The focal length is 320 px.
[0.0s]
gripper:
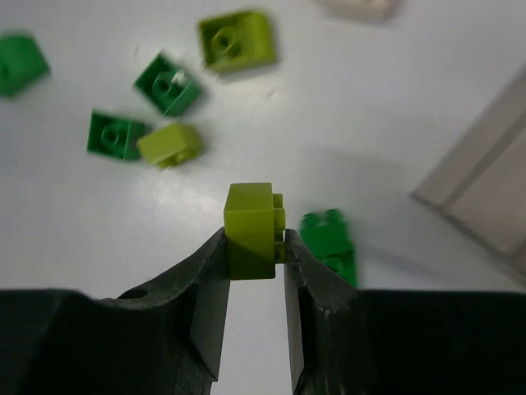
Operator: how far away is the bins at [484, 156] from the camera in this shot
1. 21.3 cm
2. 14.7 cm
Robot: 1.
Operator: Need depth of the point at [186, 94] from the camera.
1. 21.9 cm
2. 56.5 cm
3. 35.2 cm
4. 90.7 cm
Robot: 1.
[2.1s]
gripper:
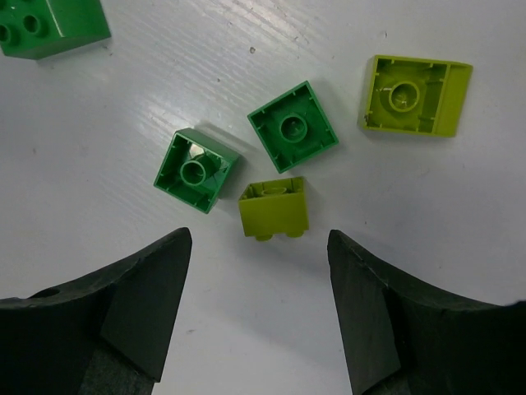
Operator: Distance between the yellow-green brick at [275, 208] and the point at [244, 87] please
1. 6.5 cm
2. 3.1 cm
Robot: 1.
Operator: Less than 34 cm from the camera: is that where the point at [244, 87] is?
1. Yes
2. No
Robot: 1.
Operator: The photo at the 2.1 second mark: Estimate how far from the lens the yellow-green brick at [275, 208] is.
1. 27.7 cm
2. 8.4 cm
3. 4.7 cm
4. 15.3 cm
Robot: 4.
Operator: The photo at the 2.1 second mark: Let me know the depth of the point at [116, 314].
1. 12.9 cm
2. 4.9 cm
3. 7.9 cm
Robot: 3.
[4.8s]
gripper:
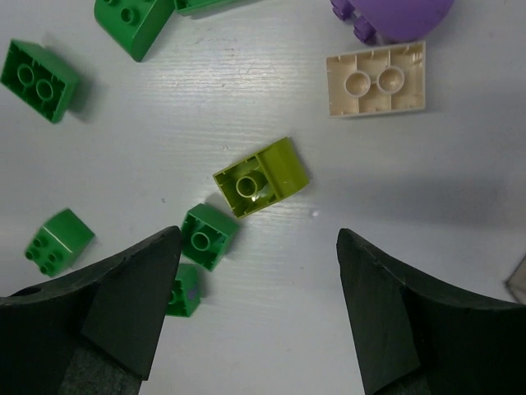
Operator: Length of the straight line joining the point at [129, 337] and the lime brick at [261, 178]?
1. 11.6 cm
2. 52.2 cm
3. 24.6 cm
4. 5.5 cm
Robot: 1.
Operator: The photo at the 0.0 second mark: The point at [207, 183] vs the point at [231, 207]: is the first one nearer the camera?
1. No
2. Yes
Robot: 1.
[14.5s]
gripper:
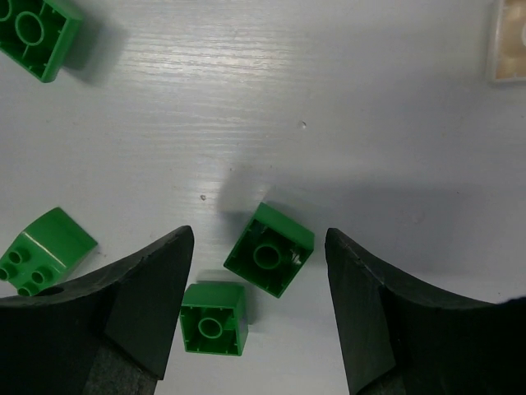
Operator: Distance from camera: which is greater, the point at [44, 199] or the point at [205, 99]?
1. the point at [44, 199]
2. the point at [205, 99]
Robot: 1.
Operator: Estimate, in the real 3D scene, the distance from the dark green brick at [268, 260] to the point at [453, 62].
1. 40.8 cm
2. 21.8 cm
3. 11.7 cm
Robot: 3.
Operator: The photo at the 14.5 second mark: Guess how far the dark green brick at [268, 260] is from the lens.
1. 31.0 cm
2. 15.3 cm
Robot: 2.
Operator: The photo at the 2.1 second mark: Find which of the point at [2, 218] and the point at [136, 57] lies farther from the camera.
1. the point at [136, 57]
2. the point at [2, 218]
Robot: 2.
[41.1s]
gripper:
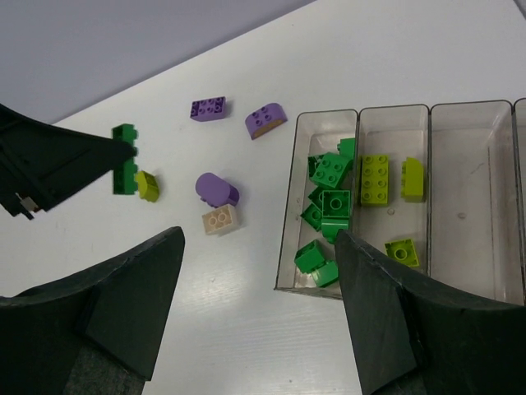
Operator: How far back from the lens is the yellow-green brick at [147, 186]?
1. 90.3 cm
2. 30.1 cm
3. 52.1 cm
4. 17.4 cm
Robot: 3.
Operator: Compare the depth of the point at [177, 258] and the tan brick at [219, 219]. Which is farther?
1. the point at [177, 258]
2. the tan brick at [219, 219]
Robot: 2.
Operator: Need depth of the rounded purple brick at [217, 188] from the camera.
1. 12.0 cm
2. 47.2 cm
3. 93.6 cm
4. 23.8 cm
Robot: 2.
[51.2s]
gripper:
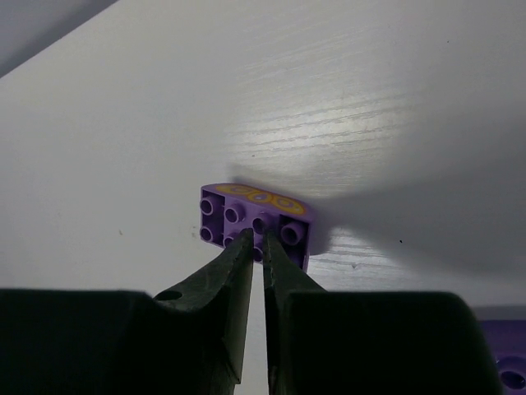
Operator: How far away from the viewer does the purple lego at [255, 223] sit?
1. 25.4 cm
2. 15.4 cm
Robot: 2.
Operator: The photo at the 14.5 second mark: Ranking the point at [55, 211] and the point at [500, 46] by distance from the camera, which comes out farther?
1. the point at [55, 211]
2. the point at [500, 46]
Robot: 1.
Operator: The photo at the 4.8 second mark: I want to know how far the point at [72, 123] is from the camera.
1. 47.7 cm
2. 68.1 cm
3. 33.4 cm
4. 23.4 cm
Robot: 4.
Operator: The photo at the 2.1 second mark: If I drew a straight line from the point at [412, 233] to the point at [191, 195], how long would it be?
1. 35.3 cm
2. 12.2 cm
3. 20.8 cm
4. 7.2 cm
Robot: 2.
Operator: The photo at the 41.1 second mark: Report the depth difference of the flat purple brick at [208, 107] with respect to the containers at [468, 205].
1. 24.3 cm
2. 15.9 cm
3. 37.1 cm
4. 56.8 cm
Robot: 2.
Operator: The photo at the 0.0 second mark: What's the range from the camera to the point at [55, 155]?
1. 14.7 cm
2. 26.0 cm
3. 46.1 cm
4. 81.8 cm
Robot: 2.
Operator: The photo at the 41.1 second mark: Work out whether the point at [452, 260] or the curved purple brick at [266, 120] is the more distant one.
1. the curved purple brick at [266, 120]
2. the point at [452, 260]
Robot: 1.
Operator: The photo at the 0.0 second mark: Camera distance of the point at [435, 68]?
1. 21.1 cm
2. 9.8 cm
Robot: 1.
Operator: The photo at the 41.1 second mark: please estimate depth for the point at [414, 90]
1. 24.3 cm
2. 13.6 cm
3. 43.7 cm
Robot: 3.
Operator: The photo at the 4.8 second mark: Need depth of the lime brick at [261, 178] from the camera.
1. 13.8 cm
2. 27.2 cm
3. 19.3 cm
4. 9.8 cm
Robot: 3.
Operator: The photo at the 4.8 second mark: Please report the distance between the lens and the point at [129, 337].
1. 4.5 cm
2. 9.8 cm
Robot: 2.
